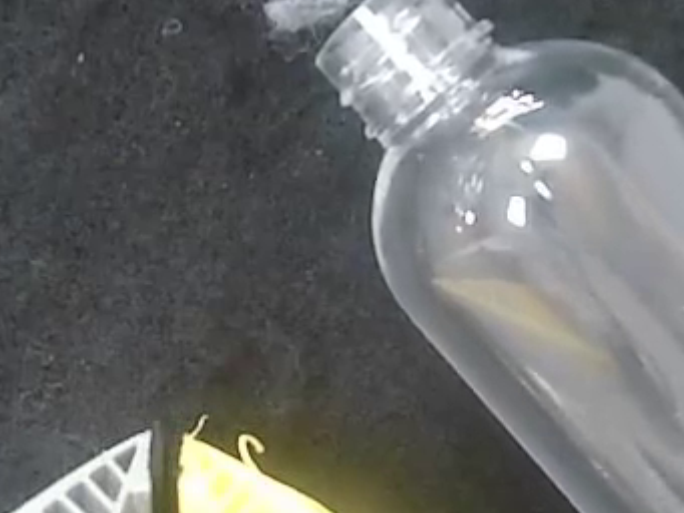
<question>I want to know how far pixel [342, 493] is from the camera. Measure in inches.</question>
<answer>5.8</answer>
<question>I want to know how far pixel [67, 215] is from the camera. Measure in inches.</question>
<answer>5.8</answer>
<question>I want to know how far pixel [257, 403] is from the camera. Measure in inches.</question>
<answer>5.8</answer>
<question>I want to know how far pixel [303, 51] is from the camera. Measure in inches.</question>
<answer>6.0</answer>
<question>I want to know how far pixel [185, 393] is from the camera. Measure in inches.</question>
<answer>5.8</answer>
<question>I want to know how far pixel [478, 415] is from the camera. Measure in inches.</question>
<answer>5.9</answer>
